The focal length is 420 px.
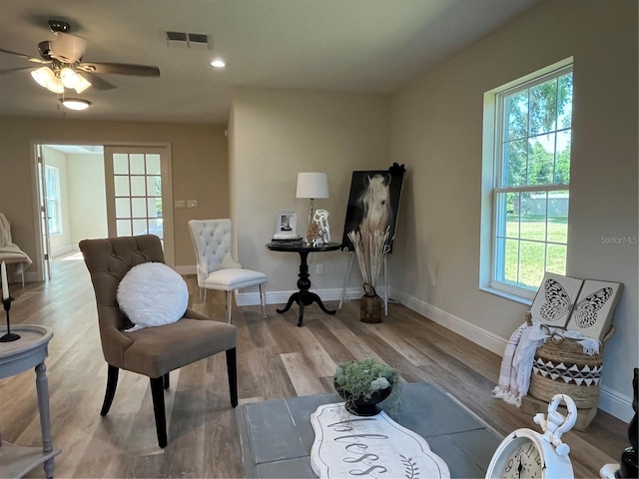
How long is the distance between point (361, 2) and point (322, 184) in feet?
6.20

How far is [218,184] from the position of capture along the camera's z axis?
6.78 metres

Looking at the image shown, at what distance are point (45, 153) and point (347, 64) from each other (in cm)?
778

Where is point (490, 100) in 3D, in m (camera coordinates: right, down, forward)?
(1.34, -1.09, 3.26)

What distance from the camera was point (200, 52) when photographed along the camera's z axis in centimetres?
351

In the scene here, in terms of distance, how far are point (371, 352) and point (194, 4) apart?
8.99ft

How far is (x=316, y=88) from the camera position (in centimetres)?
461

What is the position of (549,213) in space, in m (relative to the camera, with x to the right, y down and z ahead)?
(1.56, -0.18, 2.81)

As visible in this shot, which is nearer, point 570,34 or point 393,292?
point 570,34

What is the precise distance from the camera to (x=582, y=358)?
7.01 ft

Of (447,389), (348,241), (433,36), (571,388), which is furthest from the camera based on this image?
(348,241)

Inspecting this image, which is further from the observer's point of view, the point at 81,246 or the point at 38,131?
the point at 38,131

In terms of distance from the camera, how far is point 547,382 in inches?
86.6

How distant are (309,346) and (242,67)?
2.61 metres

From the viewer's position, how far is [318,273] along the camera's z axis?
16.0 ft

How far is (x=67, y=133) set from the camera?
241 inches

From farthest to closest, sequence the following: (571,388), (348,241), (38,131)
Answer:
(38,131) → (348,241) → (571,388)

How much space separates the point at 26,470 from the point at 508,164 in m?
3.41

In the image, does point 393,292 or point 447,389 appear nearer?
point 447,389

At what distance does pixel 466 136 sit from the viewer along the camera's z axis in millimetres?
3492

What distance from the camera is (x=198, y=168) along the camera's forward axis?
6.67m

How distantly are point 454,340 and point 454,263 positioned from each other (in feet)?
2.24

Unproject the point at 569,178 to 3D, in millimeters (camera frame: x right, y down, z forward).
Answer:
(1535, -377, 2551)
